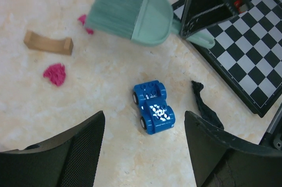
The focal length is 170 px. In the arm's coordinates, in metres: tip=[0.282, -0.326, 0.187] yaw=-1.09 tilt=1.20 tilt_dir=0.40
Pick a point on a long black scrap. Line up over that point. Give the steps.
Long black scrap: pixel (207, 113)
Spot straight below the gripper: (126, 133)
Gap right in the image: about 0.161 m
Gap up in the image: about 0.041 m
Image right, in the arm's axes = (cos(yaw), sin(yaw)) = (cos(-1.09), sin(-1.09)) = (0.462, -0.887)
Image up, in the arm's axes = (-sin(yaw), cos(yaw)) = (0.887, 0.462)
Move = gap right * image right + gap up * image up = 0.161 * (0.462, -0.887) + 0.041 * (0.887, 0.462) = (0.111, -0.124) m
New position = tip + move = (0.282, -0.326) + (0.111, -0.124) = (0.393, -0.450) m
Length of the move = sqrt(0.111^2 + (-0.124)^2) = 0.166 m
Lined up before the move (within 0.02 m)? 0.166 >= 0.02, so no
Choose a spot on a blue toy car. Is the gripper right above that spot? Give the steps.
Blue toy car: pixel (154, 106)
Spot straight below the gripper: (126, 133)
Gap right in the image: about 0.044 m
Gap up in the image: about 0.044 m
Image right, in the arm's axes = (cos(yaw), sin(yaw)) = (cos(-1.09), sin(-1.09)) = (0.462, -0.887)
Image up, in the arm's axes = (-sin(yaw), cos(yaw)) = (0.887, 0.462)
Move = gap right * image right + gap up * image up = 0.044 * (0.462, -0.887) + 0.044 * (0.887, 0.462) = (0.059, -0.019) m
New position = tip + move = (0.282, -0.326) + (0.059, -0.019) = (0.341, -0.345) m
Length of the move = sqrt(0.059^2 + (-0.019)^2) = 0.062 m
Lined up (within 0.02 m)? 0.062 >= 0.02, so no
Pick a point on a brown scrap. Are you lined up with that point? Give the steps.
Brown scrap: pixel (48, 42)
Spot straight below the gripper: (126, 133)
Gap right in the image: about -0.153 m
Gap up in the image: about 0.161 m
Image right, in the arm's axes = (cos(yaw), sin(yaw)) = (cos(-1.09), sin(-1.09)) = (0.462, -0.887)
Image up, in the arm's axes = (-sin(yaw), cos(yaw)) = (0.887, 0.462)
Move = gap right * image right + gap up * image up = -0.153 * (0.462, -0.887) + 0.161 * (0.887, 0.462) = (0.072, 0.210) m
New position = tip + move = (0.282, -0.326) + (0.072, 0.210) = (0.354, -0.116) m
Length of the move = sqrt(0.072^2 + 0.210^2) = 0.222 m
Lined up (within 0.02 m)? 0.222 >= 0.02, so no
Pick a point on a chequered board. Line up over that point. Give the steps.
Chequered board: pixel (250, 50)
Spot straight below the gripper: (126, 133)
Gap right in the image: about 0.283 m
Gap up in the image: about 0.194 m
Image right, in the arm's axes = (cos(yaw), sin(yaw)) = (cos(-1.09), sin(-1.09)) = (0.462, -0.887)
Image up, in the arm's axes = (-sin(yaw), cos(yaw)) = (0.887, 0.462)
Move = gap right * image right + gap up * image up = 0.283 * (0.462, -0.887) + 0.194 * (0.887, 0.462) = (0.303, -0.161) m
New position = tip + move = (0.282, -0.326) + (0.303, -0.161) = (0.585, -0.487) m
Length of the move = sqrt(0.303^2 + (-0.161)^2) = 0.343 m
Lined up before the move (within 0.02 m)? 0.343 >= 0.02, so no
